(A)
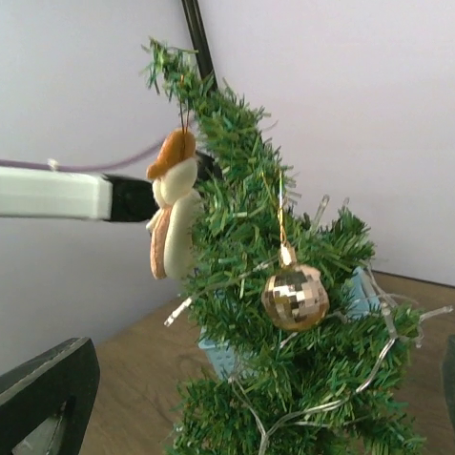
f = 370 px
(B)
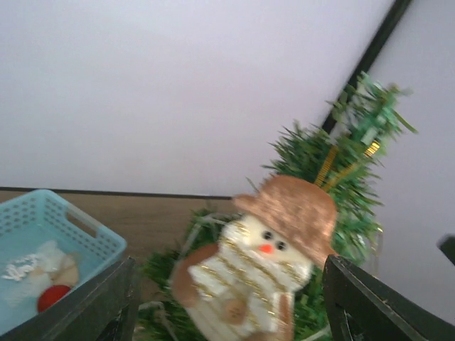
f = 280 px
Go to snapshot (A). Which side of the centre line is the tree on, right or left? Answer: right
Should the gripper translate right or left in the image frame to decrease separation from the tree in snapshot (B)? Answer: right
